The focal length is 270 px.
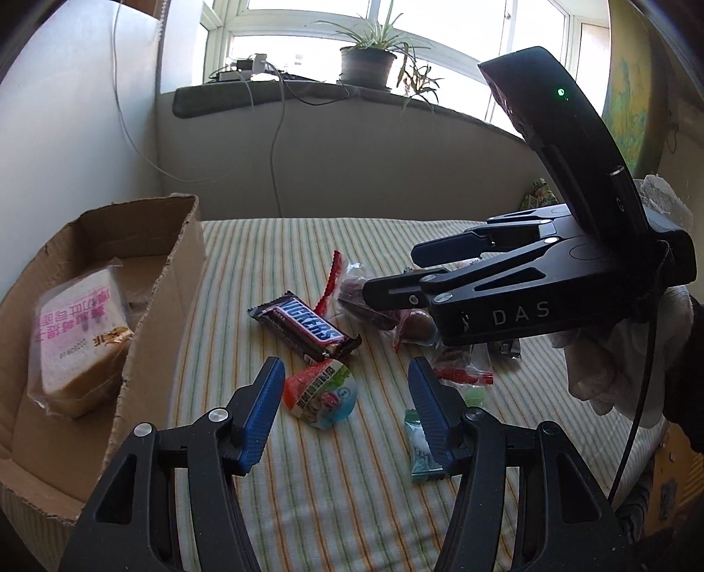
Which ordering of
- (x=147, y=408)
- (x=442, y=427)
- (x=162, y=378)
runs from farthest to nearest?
(x=162, y=378) → (x=147, y=408) → (x=442, y=427)

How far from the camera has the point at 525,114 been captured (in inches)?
2.53

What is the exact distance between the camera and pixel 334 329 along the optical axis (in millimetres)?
171

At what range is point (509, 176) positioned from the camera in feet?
2.437

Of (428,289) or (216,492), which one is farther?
(428,289)

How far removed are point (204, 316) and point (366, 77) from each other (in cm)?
64.3

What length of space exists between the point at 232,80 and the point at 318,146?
11.63 inches

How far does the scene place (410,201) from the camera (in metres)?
0.721

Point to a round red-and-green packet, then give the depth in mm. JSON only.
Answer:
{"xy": [324, 392], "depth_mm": 136}

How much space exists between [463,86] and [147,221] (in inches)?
68.97

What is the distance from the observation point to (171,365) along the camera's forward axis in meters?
0.136

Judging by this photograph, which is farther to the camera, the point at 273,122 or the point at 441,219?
the point at 441,219

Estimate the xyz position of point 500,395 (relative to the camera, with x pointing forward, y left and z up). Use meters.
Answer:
(0.159, -0.110, -0.074)

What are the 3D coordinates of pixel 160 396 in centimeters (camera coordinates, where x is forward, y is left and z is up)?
(11.2, 9.9, -5.7)

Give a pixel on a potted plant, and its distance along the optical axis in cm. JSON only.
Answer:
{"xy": [368, 66], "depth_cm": 48.1}

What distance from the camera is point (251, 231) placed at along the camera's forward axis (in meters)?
0.282

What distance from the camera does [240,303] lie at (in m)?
0.202

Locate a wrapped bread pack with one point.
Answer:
[75, 343]

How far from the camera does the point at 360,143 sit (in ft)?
1.903

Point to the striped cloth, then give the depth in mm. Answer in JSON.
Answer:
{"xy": [335, 493], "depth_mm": 106}

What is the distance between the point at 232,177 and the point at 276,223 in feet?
1.197
